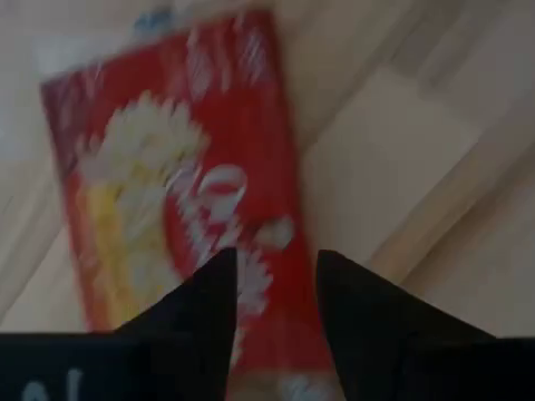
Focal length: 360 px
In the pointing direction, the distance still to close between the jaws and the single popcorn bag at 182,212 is 1 in.
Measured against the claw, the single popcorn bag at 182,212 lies left.
